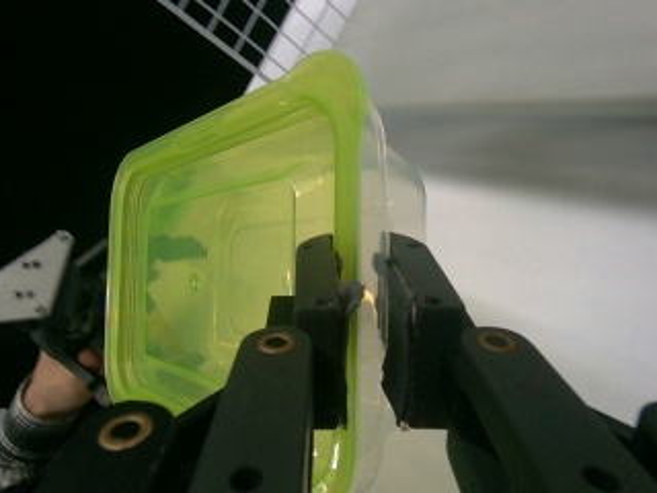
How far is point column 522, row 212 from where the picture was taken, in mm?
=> about 212 millimeters
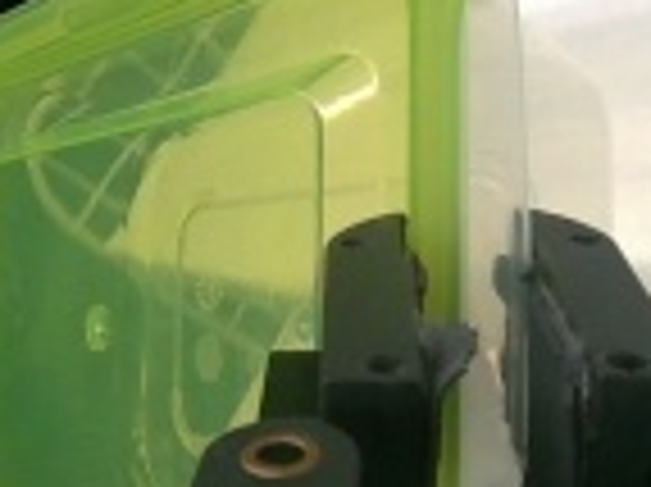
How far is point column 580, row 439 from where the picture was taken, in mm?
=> about 77 millimeters
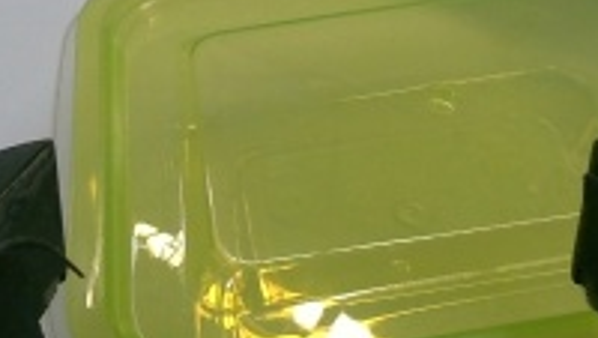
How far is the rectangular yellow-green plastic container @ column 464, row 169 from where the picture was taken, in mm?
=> about 180 millimeters
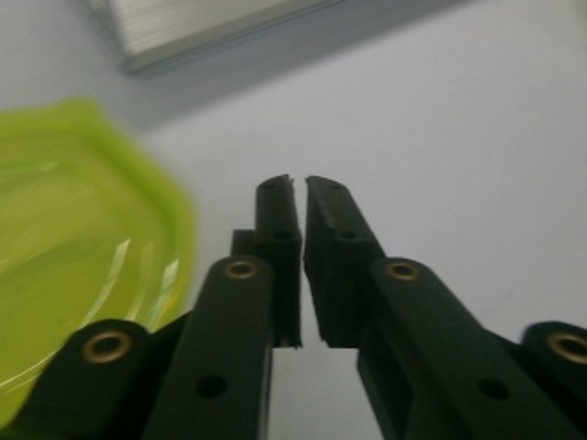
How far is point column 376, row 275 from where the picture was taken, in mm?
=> about 77 millimeters
